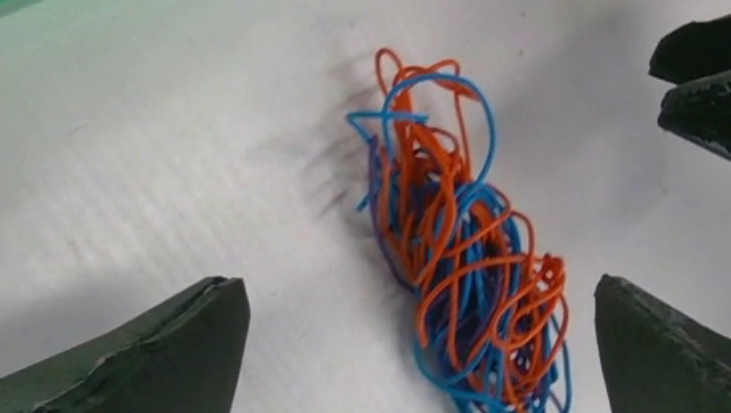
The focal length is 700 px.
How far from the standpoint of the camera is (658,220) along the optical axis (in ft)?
1.040

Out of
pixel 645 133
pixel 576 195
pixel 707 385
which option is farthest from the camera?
pixel 645 133

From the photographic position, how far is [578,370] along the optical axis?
284 mm

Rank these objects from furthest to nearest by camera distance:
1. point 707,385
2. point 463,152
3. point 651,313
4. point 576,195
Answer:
point 576,195 > point 463,152 > point 651,313 > point 707,385

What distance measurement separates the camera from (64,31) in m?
0.196

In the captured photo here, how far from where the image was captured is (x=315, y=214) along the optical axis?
22.9cm

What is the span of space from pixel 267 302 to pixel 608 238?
0.525 ft

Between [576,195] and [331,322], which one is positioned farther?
[576,195]

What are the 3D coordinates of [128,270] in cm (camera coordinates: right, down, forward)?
(-6.6, 1.8, 19.9)

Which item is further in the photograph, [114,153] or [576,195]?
[576,195]

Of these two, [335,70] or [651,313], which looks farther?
[335,70]

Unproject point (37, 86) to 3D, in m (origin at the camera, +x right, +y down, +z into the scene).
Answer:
(-0.087, -0.032, 0.191)

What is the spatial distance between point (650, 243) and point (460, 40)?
134 millimetres

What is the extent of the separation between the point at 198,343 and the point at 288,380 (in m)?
0.099

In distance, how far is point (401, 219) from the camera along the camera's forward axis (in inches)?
9.38

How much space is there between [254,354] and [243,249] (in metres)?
0.032

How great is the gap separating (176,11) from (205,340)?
12.0 centimetres

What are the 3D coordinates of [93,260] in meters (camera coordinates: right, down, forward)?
(-0.074, 0.015, 0.195)

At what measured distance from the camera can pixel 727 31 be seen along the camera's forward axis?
25.0 cm

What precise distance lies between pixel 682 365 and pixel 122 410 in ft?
0.257

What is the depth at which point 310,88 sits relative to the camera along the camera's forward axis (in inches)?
9.13

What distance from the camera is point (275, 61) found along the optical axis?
0.226m

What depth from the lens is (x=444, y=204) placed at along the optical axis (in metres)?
0.227
